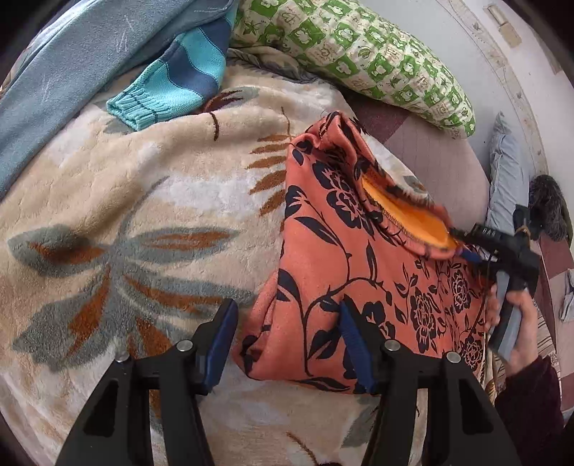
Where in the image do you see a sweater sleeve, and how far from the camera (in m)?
[172,90], 0.156 m

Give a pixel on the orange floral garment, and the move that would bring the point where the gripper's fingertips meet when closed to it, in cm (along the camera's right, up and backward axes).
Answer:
(344, 258), offset (3.7, 2.7, -0.3)

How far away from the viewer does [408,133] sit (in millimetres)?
370

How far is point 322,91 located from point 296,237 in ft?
0.925

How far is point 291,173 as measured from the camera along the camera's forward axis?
0.498 ft

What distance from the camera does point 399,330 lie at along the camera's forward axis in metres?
0.153

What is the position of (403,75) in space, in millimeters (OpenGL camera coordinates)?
(189, 276, -235)

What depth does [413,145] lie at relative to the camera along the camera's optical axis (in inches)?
15.15

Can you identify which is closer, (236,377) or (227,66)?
(236,377)

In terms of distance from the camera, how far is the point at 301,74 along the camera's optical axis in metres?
0.265

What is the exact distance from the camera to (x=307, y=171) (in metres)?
0.160

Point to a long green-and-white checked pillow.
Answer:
(366, 54)

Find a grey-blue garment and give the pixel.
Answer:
(72, 61)

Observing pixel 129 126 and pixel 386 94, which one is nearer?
pixel 129 126

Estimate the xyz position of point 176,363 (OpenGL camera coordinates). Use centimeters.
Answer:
(-3.9, -4.2, -6.4)

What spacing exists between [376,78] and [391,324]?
34.4 centimetres

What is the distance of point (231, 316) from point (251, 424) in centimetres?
7.1

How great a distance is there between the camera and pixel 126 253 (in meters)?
0.102

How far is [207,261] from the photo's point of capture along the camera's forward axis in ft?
0.428

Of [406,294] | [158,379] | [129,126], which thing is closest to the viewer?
[158,379]

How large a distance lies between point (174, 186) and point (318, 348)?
0.447ft
